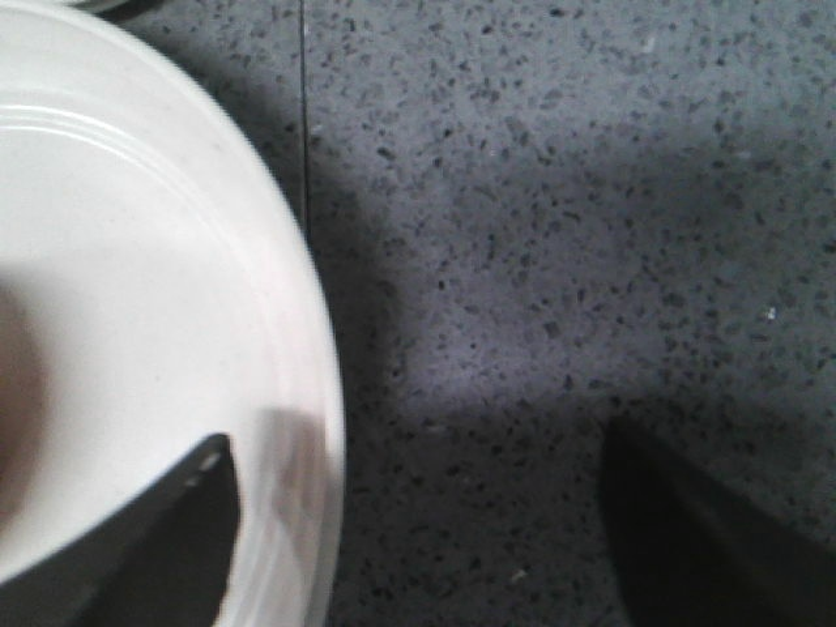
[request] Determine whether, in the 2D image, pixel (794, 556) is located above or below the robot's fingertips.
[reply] Below
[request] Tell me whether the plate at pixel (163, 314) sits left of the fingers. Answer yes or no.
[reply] Yes
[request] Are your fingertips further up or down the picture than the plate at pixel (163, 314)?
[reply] Down
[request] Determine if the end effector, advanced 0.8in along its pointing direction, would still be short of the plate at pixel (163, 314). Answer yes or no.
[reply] Yes
